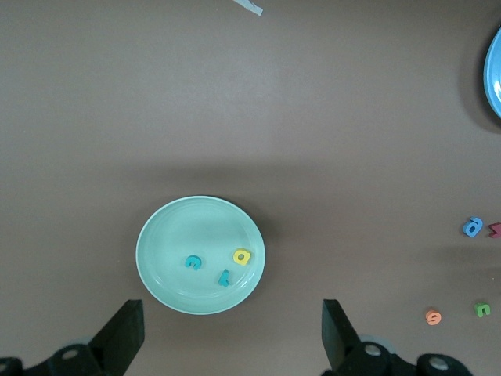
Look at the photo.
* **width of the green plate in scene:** 19.7 centimeters
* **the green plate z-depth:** 48.0 centimeters
